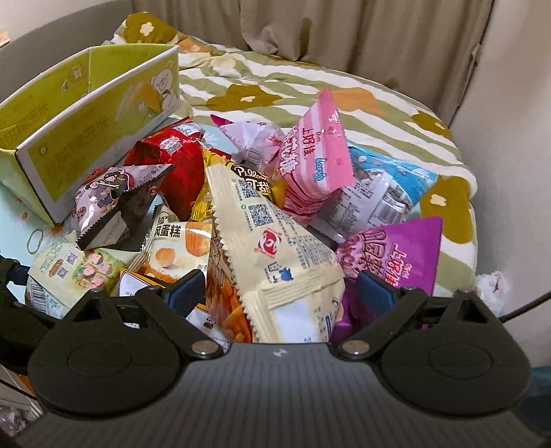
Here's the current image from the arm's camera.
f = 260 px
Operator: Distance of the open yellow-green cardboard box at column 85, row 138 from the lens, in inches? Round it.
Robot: The depth is 9 inches.
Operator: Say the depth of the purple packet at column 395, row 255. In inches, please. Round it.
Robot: The purple packet at column 395, row 255 sits about 7 inches away.
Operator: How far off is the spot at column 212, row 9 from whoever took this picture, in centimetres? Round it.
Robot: It's roughly 111 centimetres from the lens.
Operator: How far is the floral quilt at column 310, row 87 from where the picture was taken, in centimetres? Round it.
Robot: Roughly 94 centimetres.
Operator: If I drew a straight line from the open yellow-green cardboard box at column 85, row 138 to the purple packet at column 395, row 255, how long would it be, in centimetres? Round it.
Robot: Looks like 34 centimetres.
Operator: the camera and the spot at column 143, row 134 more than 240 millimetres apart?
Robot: yes
